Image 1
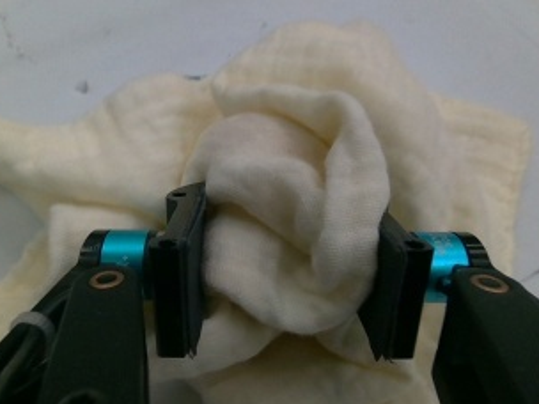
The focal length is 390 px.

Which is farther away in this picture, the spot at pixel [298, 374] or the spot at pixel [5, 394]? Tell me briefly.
It would be the spot at pixel [298, 374].
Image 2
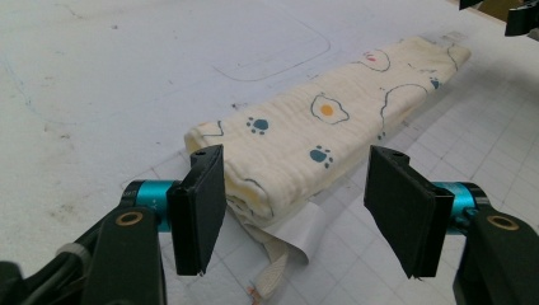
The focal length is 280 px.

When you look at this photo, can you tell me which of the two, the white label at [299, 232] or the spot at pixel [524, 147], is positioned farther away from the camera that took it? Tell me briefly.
My answer is the spot at pixel [524, 147].
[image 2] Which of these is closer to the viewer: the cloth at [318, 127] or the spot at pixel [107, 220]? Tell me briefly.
The nearer one is the spot at pixel [107, 220].
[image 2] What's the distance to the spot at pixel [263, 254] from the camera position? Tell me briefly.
14.7 centimetres, roughly.
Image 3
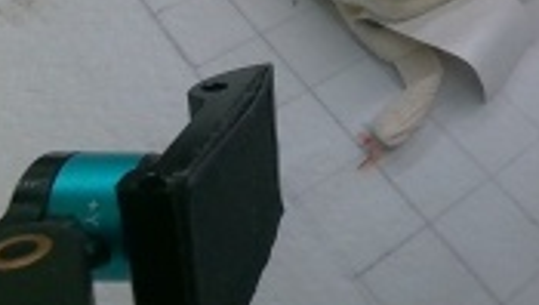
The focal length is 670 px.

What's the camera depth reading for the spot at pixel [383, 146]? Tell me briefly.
Maybe 16.3 centimetres.
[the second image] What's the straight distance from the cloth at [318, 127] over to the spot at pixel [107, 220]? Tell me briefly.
Close to 14.2 centimetres.
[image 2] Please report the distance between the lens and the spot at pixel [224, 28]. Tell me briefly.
Somewhere near 29.5 centimetres.
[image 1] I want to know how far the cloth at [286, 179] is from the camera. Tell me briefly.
It's 8.5 centimetres away.
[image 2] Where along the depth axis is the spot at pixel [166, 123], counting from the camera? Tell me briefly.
19.4 centimetres, roughly.
